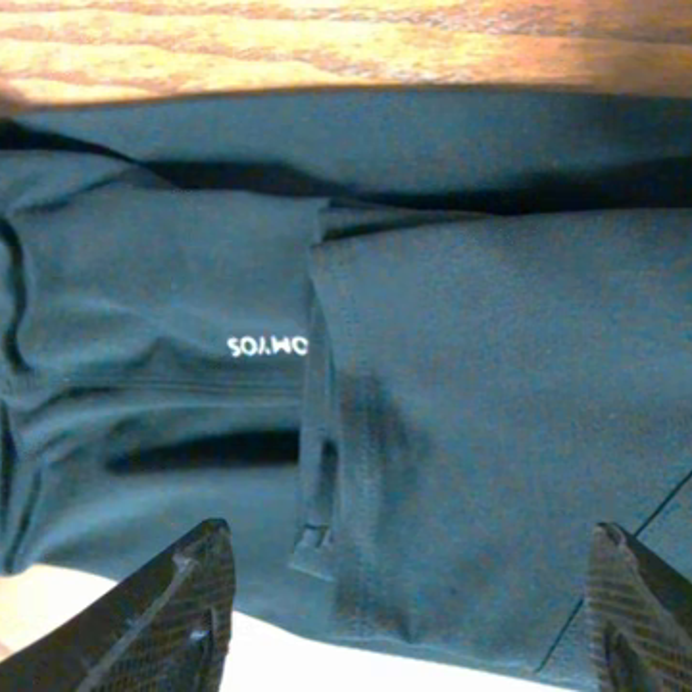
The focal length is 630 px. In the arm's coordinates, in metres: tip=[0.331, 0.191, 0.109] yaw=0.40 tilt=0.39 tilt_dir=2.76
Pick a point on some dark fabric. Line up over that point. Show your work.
Dark fabric: at (568, 275)
Going straight down, the gripper lands at: (515, 396)
Error right in the image ≈ 0.016 m
Error up in the image ≈ 0.040 m
Image right, in the arm's axes = (cos(yaw), sin(yaw)) = (cos(0.40), sin(0.40)) = (0.921, 0.389)
Image up, in the arm's axes = (-sin(yaw), cos(yaw)) = (-0.389, 0.921)
Move = error right × image right + error up × image up = 0.016 × (0.921, 0.389) + 0.040 × (-0.389, 0.921) = (-0.001, 0.043) m
Target = tip + move = (0.331, 0.191) + (-0.001, 0.043) = (0.330, 0.234) m
Distance to move = √((-0.001)² + 0.043²) = 0.043 m
Already lined up (within 0.02 m)? 0.043 ≥ 0.02, so no
